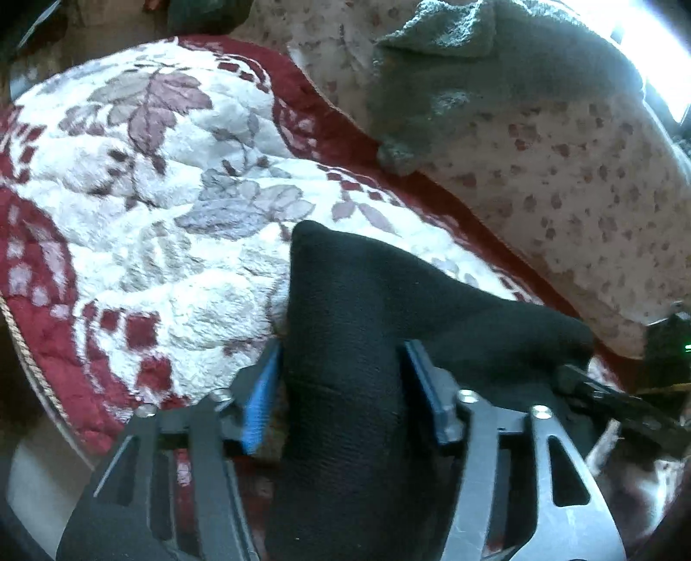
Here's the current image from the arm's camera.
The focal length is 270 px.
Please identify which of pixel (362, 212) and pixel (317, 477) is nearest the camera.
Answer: Pixel (317, 477).
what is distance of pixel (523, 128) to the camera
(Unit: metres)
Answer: ~0.320 m.
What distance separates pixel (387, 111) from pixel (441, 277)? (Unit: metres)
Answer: ~0.333 m.
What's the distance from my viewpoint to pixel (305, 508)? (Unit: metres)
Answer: ~0.063 m.
